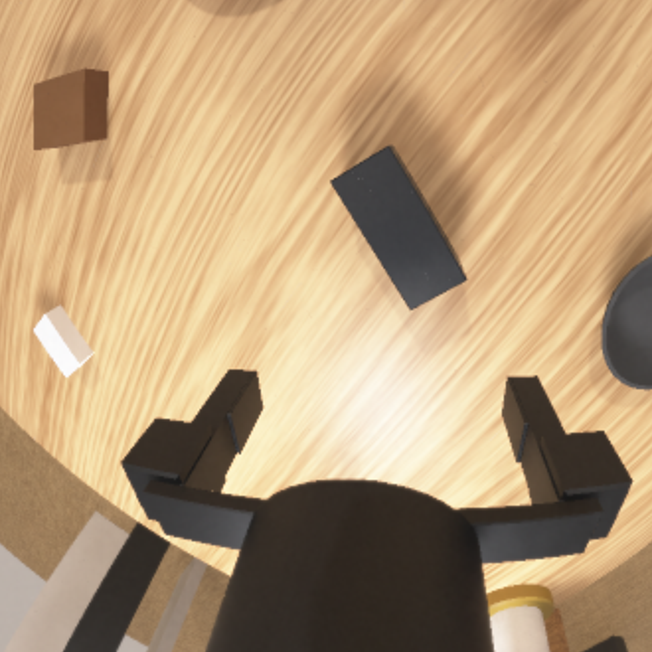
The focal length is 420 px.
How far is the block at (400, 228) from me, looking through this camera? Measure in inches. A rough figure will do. 8 in
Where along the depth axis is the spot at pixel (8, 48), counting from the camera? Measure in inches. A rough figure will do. 9 in
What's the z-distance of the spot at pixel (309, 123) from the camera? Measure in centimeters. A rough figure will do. 22 cm
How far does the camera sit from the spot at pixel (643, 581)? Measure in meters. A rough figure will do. 1.53 m
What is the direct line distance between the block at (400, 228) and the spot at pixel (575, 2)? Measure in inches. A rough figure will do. 7 in
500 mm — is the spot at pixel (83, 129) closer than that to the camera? yes
